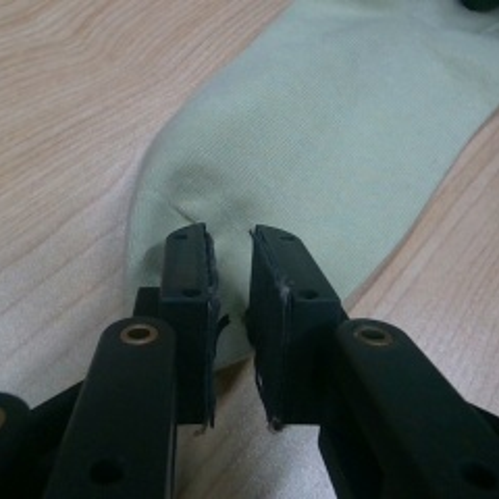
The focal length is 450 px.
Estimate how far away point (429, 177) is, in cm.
12.6
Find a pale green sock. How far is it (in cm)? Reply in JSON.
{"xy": [310, 146], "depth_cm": 12.1}
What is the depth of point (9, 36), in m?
0.14
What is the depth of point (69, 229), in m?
0.12
